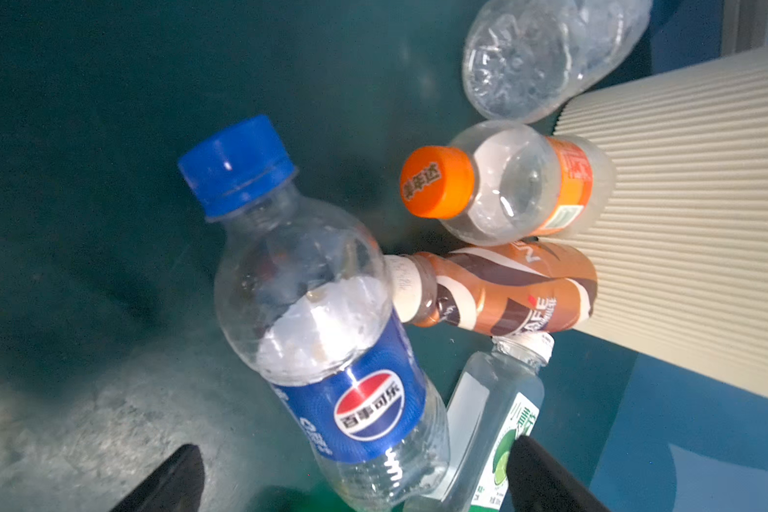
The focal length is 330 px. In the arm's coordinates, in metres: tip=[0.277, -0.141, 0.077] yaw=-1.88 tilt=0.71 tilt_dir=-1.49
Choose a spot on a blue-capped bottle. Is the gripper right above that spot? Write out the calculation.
Blue-capped bottle: pixel (309, 324)
Spot straight below the gripper: (316, 422)
Offset right in the picture ≈ -0.002 m
Offset up in the picture ≈ 0.032 m
Picture right, in the arm's axes = (cos(yaw), sin(yaw)) = (cos(-1.88), sin(-1.88)) = (-0.304, -0.953)
Picture up, in the arm's axes = (-sin(yaw), cos(yaw)) = (0.953, -0.304)
Move = offset right · picture right + offset up · picture up = -0.002 · (-0.304, -0.953) + 0.032 · (0.953, -0.304) = (0.031, -0.008) m
Goal = tip + move = (0.277, -0.141) + (0.031, -0.008) = (0.308, -0.149) m
Length of the move = √(0.031² + (-0.008)²) = 0.032 m
Lined up (within 0.02 m)? 0.032 ≥ 0.02, so no
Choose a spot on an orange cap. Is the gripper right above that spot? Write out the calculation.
Orange cap: pixel (437, 179)
Spot straight below the gripper: (316, 422)
Offset right in the picture ≈ 0.068 m
Offset up in the picture ≈ 0.072 m
Picture right, in the arm's axes = (cos(yaw), sin(yaw)) = (cos(-1.88), sin(-1.88)) = (-0.304, -0.953)
Picture up, in the arm's axes = (-sin(yaw), cos(yaw)) = (0.953, -0.304)
Move = offset right · picture right + offset up · picture up = 0.068 · (-0.304, -0.953) + 0.072 · (0.953, -0.304) = (0.048, -0.087) m
Goal = tip + move = (0.277, -0.141) + (0.048, -0.087) = (0.325, -0.228) m
Length of the move = √(0.048² + (-0.087)²) = 0.099 m
Lined up (within 0.02 m)? 0.099 ≥ 0.02, so no
